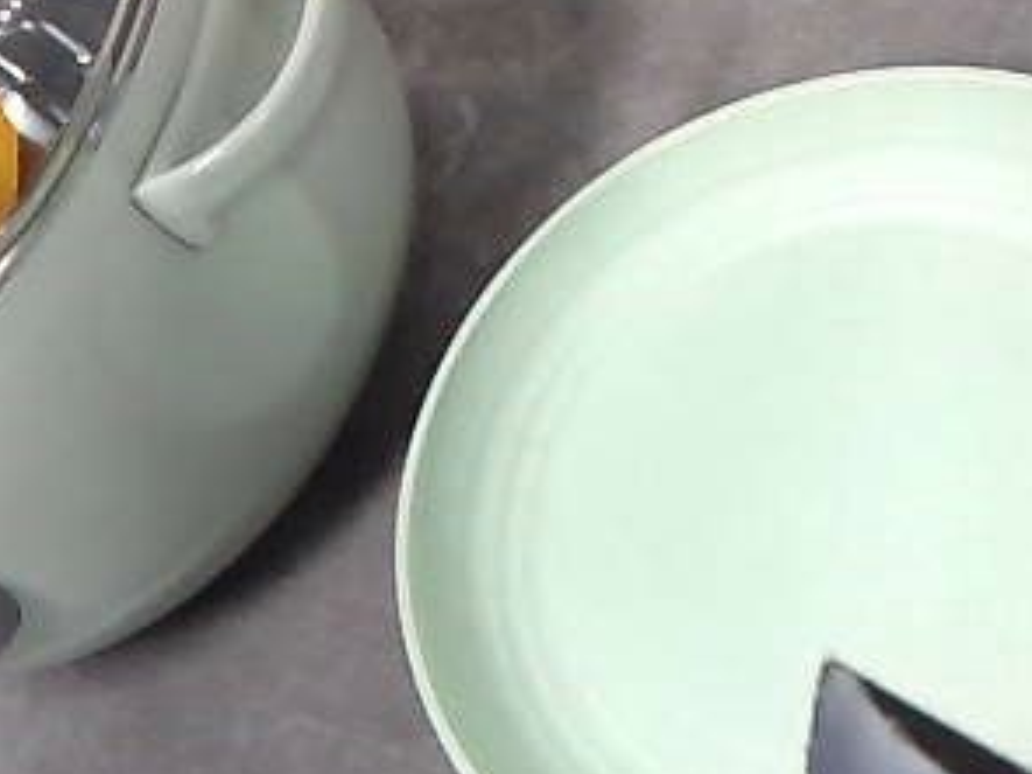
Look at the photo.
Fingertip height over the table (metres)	0.221
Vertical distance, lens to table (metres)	0.334
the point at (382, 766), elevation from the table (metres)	0.000
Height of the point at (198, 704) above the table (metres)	0.000
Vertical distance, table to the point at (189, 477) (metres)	0.058
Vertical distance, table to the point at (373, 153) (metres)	0.056
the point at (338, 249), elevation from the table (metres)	0.056
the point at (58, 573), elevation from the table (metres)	0.065
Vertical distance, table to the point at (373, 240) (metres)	0.045
